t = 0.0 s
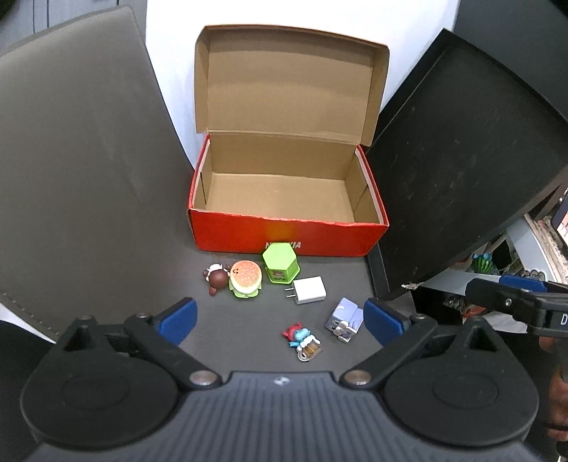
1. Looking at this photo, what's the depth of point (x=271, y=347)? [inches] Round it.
13 in
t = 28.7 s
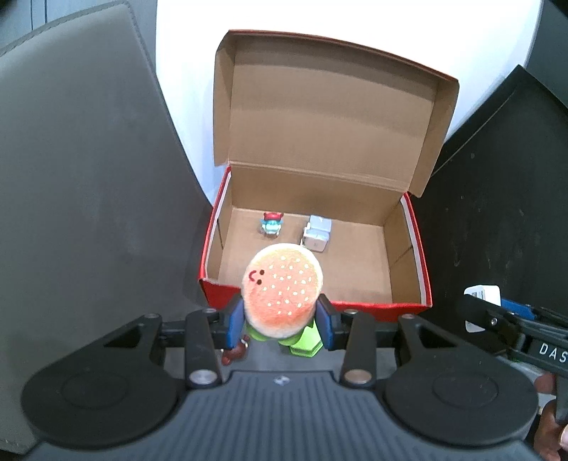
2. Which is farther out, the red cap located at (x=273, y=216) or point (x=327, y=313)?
the red cap located at (x=273, y=216)
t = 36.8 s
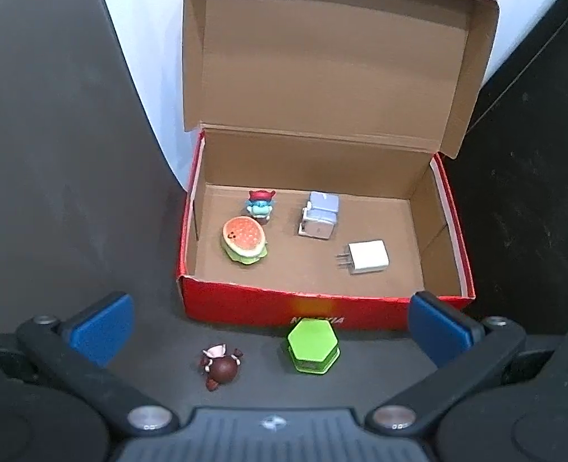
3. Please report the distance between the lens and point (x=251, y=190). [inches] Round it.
19 in
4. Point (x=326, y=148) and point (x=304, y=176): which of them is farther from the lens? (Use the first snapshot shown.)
point (x=304, y=176)
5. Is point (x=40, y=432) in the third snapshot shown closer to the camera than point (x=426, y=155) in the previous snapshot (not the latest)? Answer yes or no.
yes
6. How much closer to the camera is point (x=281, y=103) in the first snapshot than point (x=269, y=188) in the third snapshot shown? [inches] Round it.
6 in
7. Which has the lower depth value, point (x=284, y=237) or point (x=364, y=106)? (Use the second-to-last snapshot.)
point (x=364, y=106)
